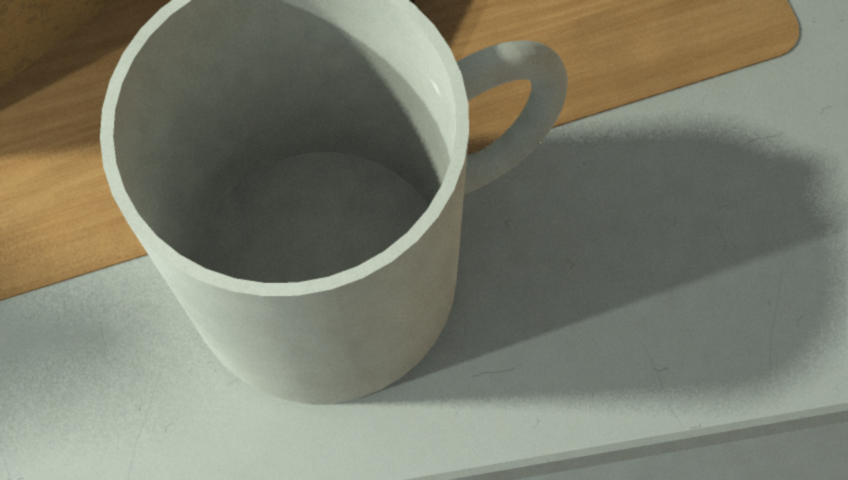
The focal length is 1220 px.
the mug at column 310, row 177 z-depth: 39.1 centimeters
the surface at column 233, row 34 distance from lens: 31.4 centimeters
lens-to-surface at column 140, row 403 distance: 37.2 centimeters
camera range to the surface at column 809, row 197: 39.5 centimeters
